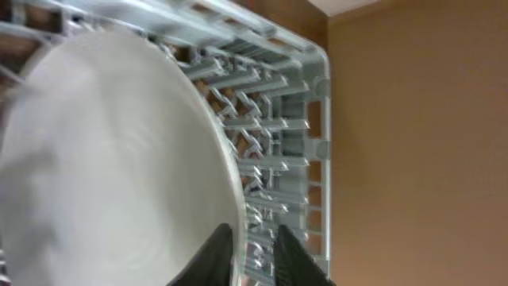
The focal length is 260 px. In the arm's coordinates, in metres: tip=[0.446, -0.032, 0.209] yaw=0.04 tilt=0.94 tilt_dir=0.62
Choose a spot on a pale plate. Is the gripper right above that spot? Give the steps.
Pale plate: pixel (112, 160)
Going straight down, the gripper lands at: (83, 185)
Gap right in the picture ≈ -0.010 m (as if seen from straight overhead; perspective puts the point's pixel right of the landing spot)
Gap up in the picture ≈ 0.025 m
Picture right, in the arm's axes = (cos(yaw), sin(yaw)) = (cos(0.04), sin(0.04)) = (0.999, 0.040)
Picture up, in the arm's axes = (-sin(yaw), cos(yaw)) = (-0.040, 0.999)
Move = gap right * picture right + gap up * picture up = -0.010 * (0.999, 0.040) + 0.025 * (-0.040, 0.999) = (-0.011, 0.025) m
New position = tip + move = (0.446, -0.032) + (-0.011, 0.025) = (0.435, -0.007) m
Distance to move = sqrt((-0.011)^2 + 0.025^2) = 0.027 m
Lined up (within 0.02 m)? 0.027 >= 0.02, so no
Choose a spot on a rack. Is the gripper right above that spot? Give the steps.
Rack: pixel (278, 143)
Going straight down, the gripper lands at: (83, 185)
Gap right in the picture ≈ 0.277 m
Gap up in the picture ≈ 0.044 m
Picture right, in the arm's axes = (cos(yaw), sin(yaw)) = (cos(0.04), sin(0.04)) = (0.999, 0.040)
Picture up, in the arm's axes = (-sin(yaw), cos(yaw)) = (-0.040, 0.999)
Move = gap right * picture right + gap up * picture up = 0.277 * (0.999, 0.040) + 0.044 * (-0.040, 0.999) = (0.275, 0.055) m
New position = tip + move = (0.446, -0.032) + (0.275, 0.055) = (0.721, 0.023) m
Distance to move = sqrt(0.275^2 + 0.055^2) = 0.280 m
Lined up (within 0.02 m)? 0.280 >= 0.02, so no
